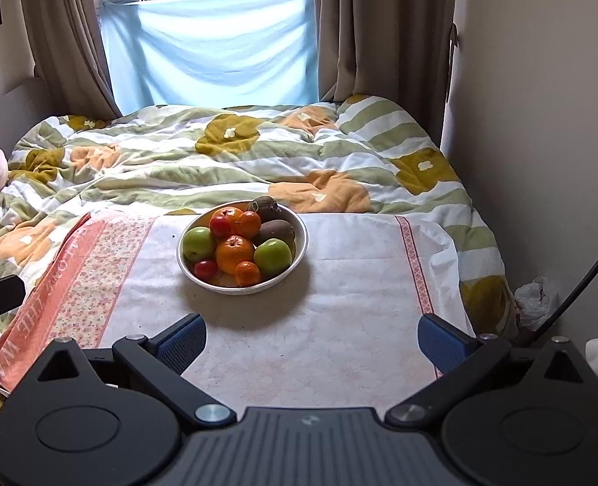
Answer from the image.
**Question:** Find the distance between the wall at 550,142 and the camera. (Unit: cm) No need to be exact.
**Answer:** Roughly 69 centimeters.

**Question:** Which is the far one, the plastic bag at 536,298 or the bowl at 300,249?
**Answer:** The plastic bag is further.

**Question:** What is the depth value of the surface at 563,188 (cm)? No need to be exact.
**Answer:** It's about 66 centimeters away.

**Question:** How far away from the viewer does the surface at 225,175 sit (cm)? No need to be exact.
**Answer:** The camera is 101 centimeters from the surface at 225,175.

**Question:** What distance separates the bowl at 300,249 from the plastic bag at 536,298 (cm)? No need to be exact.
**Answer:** Around 69 centimeters, point to point.

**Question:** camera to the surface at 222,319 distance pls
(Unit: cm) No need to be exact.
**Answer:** The surface at 222,319 sits about 43 centimeters away.

